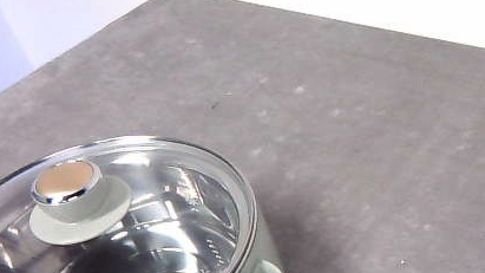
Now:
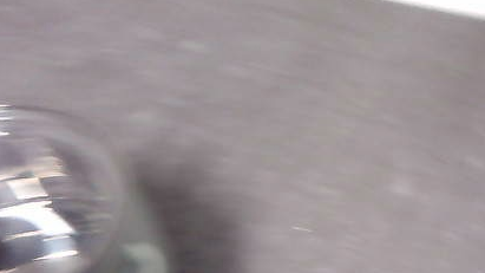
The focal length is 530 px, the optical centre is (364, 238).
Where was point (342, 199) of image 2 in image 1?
[440, 234]
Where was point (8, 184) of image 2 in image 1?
[155, 205]
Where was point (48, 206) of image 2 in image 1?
[187, 226]
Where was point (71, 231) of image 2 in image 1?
[203, 249]
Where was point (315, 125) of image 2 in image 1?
[414, 165]
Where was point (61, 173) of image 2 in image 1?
[198, 198]
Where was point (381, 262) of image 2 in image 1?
out of view
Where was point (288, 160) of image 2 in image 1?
[389, 196]
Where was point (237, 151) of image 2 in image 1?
[342, 186]
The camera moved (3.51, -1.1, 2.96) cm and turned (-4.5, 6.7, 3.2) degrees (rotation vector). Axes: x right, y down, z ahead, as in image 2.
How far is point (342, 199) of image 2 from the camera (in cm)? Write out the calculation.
Match in image 1: (440, 234)
Lens distortion: small
Without the rotation = (440, 234) rotated by (4.5, -6.7, -3.2) degrees = (376, 190)
Shift in x = 376 - 342 = 34 px
Pixels from centre = 376 - 364 = 12 px
Depth = (focal length · move right - pixels from centre · move ahead) / shift = (530 · 3.51 - 12 · 2.96) / 34 = (1860.3 - 35.52) / 34 = 1824.78 / 34 = 53.7 cm
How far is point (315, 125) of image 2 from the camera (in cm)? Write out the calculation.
Match in image 1: (414, 165)
Lens distortion: small
Without the rotation = (414, 165) rotated by (4.5, -6.7, -3.2) degrees = (347, 121)
Shift in x = 347 - 315 = 32 px
Pixels from centre = 347 - 364 = -17 px
Depth = (focal length · move right - pixels from centre · move ahead) / shift = (530 · 3.51 - (-17) · 2.96) / 32 = (1860.3 - (-50.32)) / 32 = 1910.62 / 32 = 59.7 cm
